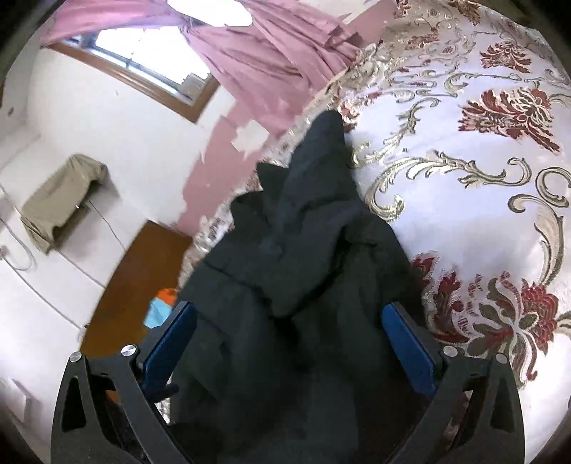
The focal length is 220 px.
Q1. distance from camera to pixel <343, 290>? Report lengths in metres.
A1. ~0.151 m

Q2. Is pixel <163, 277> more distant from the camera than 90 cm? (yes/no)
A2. Yes

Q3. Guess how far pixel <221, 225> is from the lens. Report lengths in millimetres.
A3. ~1081 mm

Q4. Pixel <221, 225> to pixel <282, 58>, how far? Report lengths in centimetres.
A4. ~88.5 cm

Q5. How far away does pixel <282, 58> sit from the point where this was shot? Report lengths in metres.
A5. ~0.747 m

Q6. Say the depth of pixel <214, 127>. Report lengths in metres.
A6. ~1.071 m

